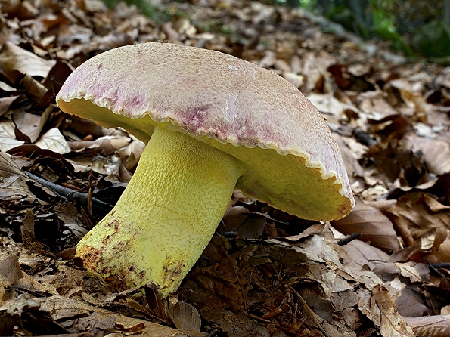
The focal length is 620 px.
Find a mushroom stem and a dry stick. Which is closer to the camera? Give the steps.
Mushroom stem: at (162, 214), depth ~ 25.2 cm
Dry stick: at (71, 193), depth ~ 28.6 cm
Depths: 25.2 < 28.6
Closer: mushroom stem
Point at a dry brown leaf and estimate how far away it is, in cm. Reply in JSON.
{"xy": [369, 227], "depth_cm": 35.3}
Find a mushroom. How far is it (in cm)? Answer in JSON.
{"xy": [197, 153], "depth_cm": 25.1}
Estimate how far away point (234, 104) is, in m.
0.222
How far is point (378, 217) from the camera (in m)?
0.355
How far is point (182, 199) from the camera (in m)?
0.254
